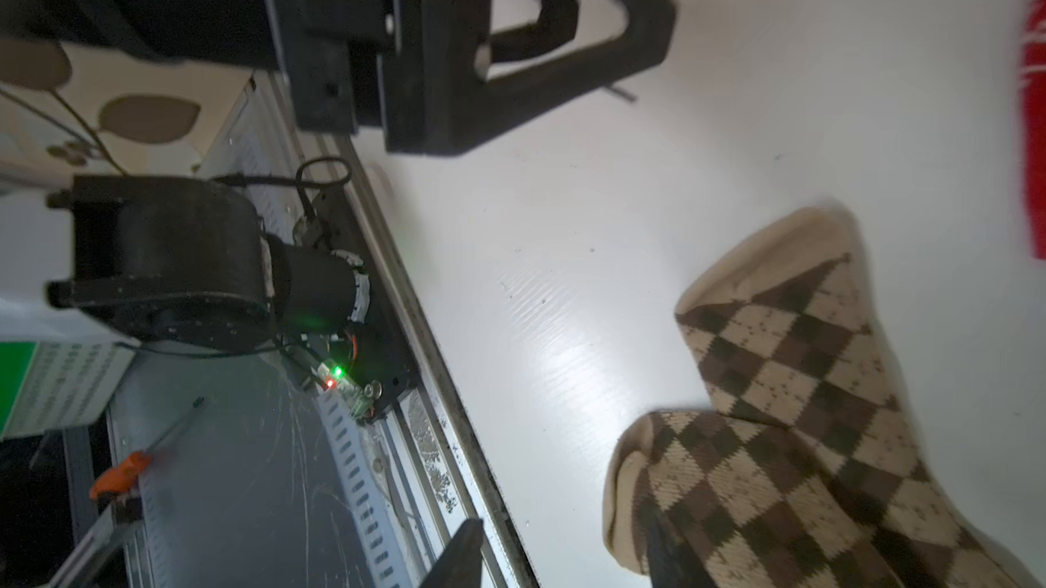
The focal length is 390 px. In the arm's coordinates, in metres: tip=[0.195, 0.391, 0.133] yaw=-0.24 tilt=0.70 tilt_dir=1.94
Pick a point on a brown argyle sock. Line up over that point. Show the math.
Brown argyle sock: at (792, 483)
Going straight down, the gripper lands at: (652, 449)
Offset right in the picture ≈ 0.063 m
Offset up in the picture ≈ -0.007 m
Picture right, in the arm's axes = (cos(yaw), sin(yaw)) = (cos(-0.24), sin(-0.24)) = (0.971, -0.238)
Picture up, in the arm's axes = (-sin(yaw), cos(yaw)) = (0.238, 0.971)
Move = offset right * picture right + offset up * picture up = 0.063 * (0.971, -0.238) + (-0.007) * (0.238, 0.971) = (0.060, -0.022) m
New position = tip + move = (0.195, 0.391) + (0.060, -0.022) = (0.255, 0.369) m
Length of the move = sqrt(0.060^2 + (-0.022)^2) = 0.064 m
Lined up to begin with (within 0.02 m)? 0.064 >= 0.02, so no
